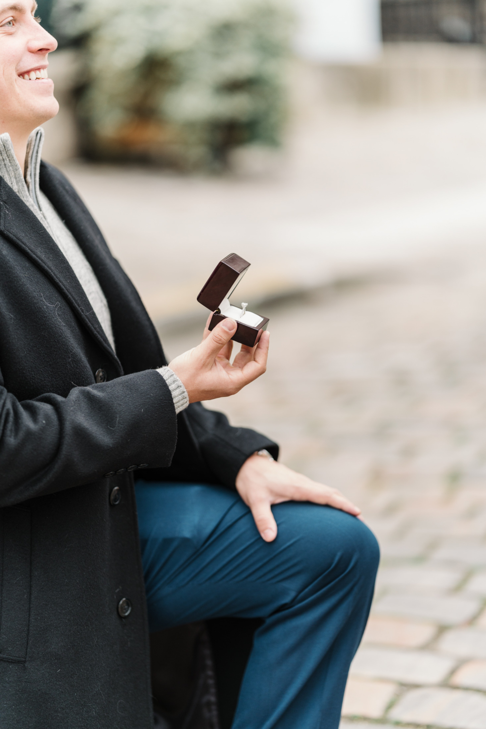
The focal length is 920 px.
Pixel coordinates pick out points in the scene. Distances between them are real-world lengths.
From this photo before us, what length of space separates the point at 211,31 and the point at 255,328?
36.6 feet

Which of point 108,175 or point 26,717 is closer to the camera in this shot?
point 26,717

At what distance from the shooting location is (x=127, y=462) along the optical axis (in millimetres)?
1505

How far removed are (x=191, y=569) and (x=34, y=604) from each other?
1.22ft

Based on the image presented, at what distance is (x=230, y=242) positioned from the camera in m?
9.15

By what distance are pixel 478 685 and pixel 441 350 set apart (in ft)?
11.9

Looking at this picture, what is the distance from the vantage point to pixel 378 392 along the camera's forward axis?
199 inches

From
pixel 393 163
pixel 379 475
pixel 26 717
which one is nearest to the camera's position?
pixel 26 717

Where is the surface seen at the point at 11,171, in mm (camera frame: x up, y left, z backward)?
(338, 404, -1602)

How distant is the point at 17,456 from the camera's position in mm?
1388

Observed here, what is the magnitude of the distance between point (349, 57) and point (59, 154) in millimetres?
7632

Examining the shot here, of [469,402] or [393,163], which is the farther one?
[393,163]

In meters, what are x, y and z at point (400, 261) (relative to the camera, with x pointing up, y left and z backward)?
(0.99, -1.51, -8.81)

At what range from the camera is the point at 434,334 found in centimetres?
621

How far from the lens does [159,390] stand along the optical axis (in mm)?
1522

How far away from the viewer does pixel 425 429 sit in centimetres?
443

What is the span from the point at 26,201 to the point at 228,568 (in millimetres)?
783

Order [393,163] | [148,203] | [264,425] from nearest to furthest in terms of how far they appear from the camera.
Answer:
[264,425] < [148,203] < [393,163]

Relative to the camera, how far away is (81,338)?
1.61 meters

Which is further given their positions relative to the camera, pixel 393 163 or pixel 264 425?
pixel 393 163

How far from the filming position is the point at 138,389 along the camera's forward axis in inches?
59.6

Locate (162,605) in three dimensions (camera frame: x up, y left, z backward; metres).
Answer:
(-0.48, 0.16, -1.80)

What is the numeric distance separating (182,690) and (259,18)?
1130 cm
